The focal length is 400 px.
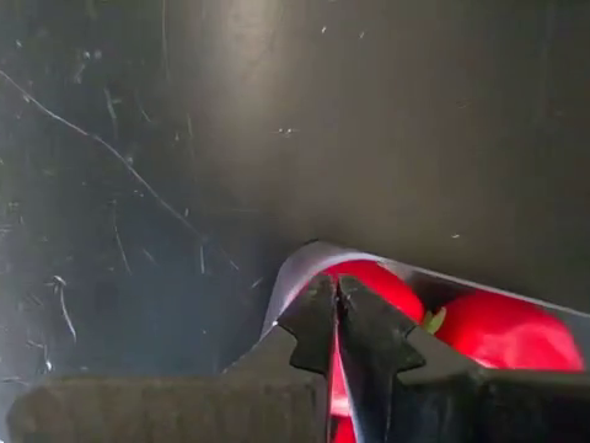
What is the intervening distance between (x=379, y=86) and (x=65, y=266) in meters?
0.18

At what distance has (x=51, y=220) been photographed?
7.55 inches

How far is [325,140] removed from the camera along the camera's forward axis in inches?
8.02

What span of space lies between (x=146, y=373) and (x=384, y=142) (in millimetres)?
172

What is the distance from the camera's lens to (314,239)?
208mm

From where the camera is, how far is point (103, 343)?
201mm

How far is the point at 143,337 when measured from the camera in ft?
0.67

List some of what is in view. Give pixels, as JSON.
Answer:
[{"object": "clear tub", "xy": [301, 257]}]

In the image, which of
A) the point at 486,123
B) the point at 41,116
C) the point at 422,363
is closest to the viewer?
the point at 422,363

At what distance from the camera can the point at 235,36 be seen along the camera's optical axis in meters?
0.19

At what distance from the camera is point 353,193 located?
0.21m

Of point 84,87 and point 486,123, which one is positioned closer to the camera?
point 84,87

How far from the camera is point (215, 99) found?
19.5 centimetres

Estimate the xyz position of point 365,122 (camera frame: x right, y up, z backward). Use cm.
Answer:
(3.7, 5.1, -20.5)

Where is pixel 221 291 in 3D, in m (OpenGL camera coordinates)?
(-0.037, -0.036, -0.205)

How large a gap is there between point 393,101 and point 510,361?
13.4cm

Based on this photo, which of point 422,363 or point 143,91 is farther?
point 143,91

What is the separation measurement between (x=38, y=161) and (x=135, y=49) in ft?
0.23
